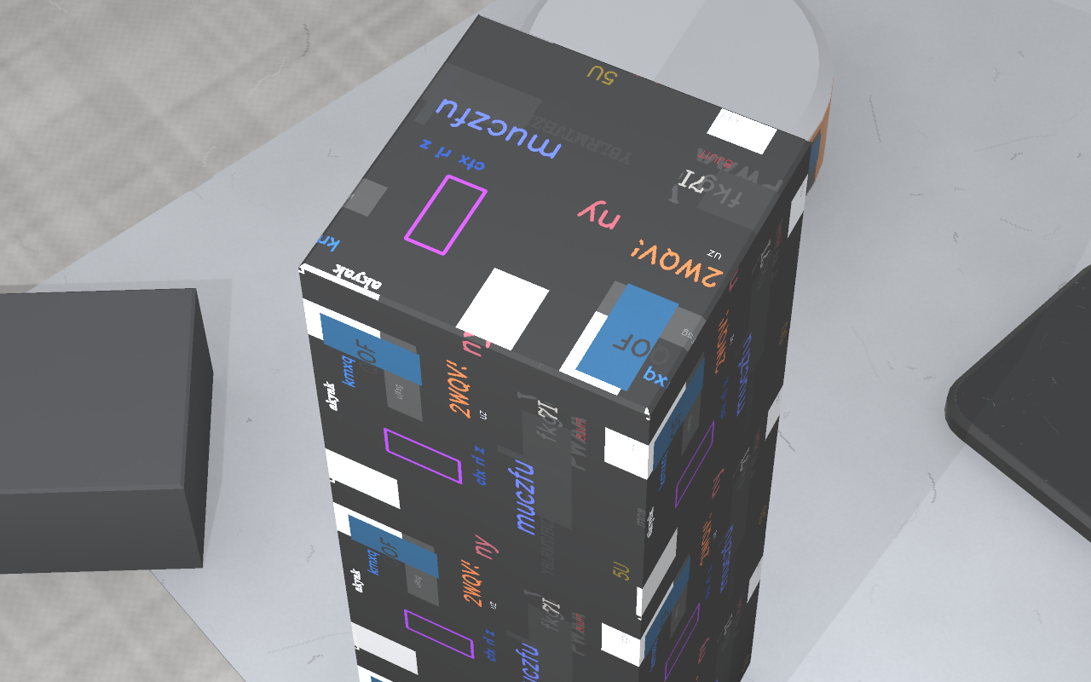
With the point at (707,503) as zero, what's the depth of the point at (634,11) (mm)?

193

What's the distance to the point at (448,340) from the camera position (mm)?

432

Which is closest to the camera between the box at (556,372) and the point at (600,55)?

box at (556,372)

Depth of the point at (1069,403) from the viewer (mm)?

643

Where along the depth axis is the point at (672,30), counting from the camera (mm)?

680

